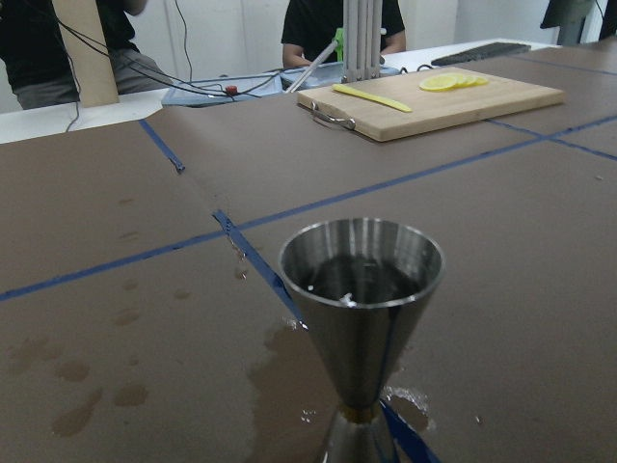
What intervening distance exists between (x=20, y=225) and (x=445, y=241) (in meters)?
0.375

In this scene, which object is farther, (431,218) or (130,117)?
(130,117)

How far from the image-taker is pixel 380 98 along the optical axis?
0.641m

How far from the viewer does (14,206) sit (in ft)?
1.449

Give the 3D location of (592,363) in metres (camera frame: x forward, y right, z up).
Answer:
(0.242, 0.154, -0.070)

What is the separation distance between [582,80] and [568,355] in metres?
0.713

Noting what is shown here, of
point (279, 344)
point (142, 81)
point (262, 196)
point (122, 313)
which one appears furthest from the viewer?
point (142, 81)

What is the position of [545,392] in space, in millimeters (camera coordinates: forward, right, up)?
(227, 120, -80)

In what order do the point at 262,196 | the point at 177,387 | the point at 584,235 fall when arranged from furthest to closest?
the point at 262,196, the point at 584,235, the point at 177,387

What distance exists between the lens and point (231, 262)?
1.118 ft

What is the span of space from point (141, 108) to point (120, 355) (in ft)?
3.345

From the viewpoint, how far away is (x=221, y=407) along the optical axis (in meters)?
0.229

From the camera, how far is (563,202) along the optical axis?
1.310ft

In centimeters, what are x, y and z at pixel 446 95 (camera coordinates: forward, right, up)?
(65.6, 20.2, 20.2)

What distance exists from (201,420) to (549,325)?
8.14 inches

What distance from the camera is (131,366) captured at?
0.840 feet

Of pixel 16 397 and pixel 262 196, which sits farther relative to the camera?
pixel 262 196

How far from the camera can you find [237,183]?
0.466 m

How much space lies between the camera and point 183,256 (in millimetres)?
353

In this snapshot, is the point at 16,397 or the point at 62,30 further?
the point at 62,30

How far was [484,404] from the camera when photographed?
223mm

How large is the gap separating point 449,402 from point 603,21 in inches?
56.64

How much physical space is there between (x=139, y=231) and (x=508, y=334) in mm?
299
